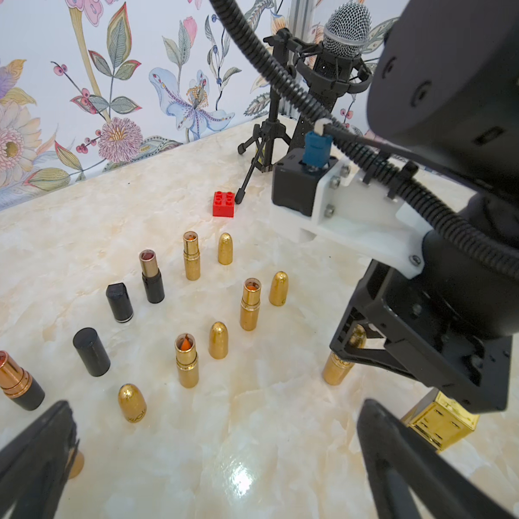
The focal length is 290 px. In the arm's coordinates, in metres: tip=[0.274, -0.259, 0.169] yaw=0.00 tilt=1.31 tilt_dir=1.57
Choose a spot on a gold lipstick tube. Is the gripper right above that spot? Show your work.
Gold lipstick tube: pixel (190, 236)
Where the gripper would land: (215, 515)
Offset right in the picture ~ -0.030 m
Offset up in the picture ~ 0.219 m
Picture right, in the arm's axes = (cos(yaw), sin(yaw)) = (cos(0.00), sin(0.00)) = (1.000, 0.000)
Picture up, in the arm's axes = (-sin(yaw), cos(yaw)) = (0.000, 1.000)
Move = offset right * picture right + offset up * picture up = -0.030 * (1.000, 0.000) + 0.219 * (0.000, 1.000) = (-0.030, 0.219) m
Goal = tip + move = (0.274, -0.259) + (-0.030, 0.219) = (0.244, -0.040) m
Length of the move = sqrt((-0.030)**2 + 0.219**2) = 0.221 m
Lined up (within 0.02 m)? 0.221 >= 0.02, so no
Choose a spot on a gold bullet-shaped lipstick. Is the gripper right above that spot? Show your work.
Gold bullet-shaped lipstick: pixel (184, 343)
Where the gripper would land: (215, 515)
Offset right in the picture ~ -0.026 m
Offset up in the picture ~ 0.094 m
Picture right, in the arm's axes = (cos(yaw), sin(yaw)) = (cos(0.00), sin(0.00)) = (1.000, 0.000)
Picture up, in the arm's axes = (-sin(yaw), cos(yaw)) = (0.000, 1.000)
Move = offset right * picture right + offset up * picture up = -0.026 * (1.000, 0.000) + 0.094 * (0.000, 1.000) = (-0.026, 0.094) m
Goal = tip + move = (0.274, -0.259) + (-0.026, 0.094) = (0.248, -0.165) m
Length of the move = sqrt((-0.026)**2 + 0.094**2) = 0.098 m
Lined up (within 0.02 m)? 0.098 >= 0.02, so no
